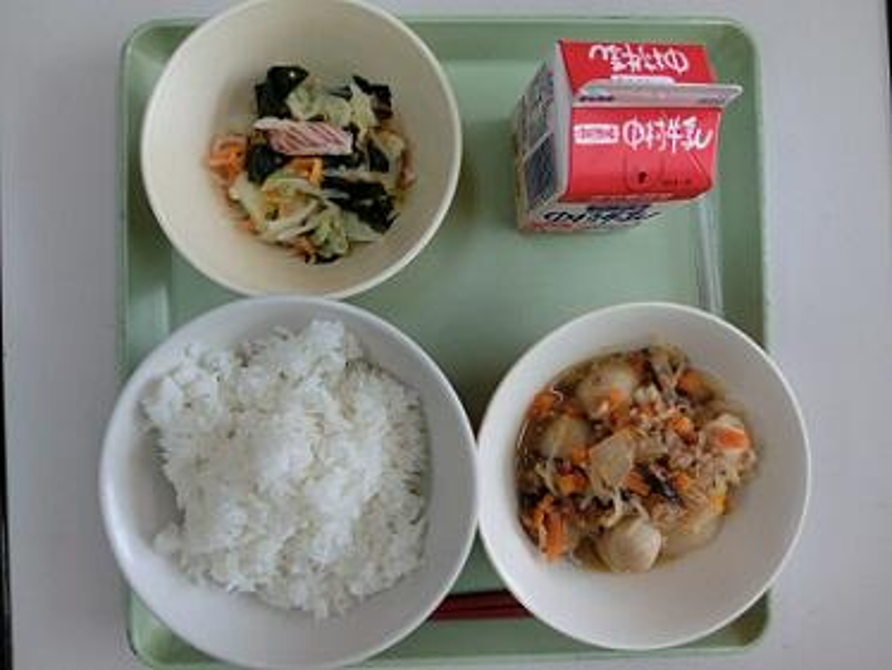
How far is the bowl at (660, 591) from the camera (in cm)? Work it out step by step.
Opposite edges: (643, 302), (643, 650)
True size ≈ 16.1 cm
Apparent size = 650 - 302 = 348 px
Focal length ≈ 620 px
Depth = focal length × true size / apparent size = 620 × 16.1 / 348 = 28.7 cm
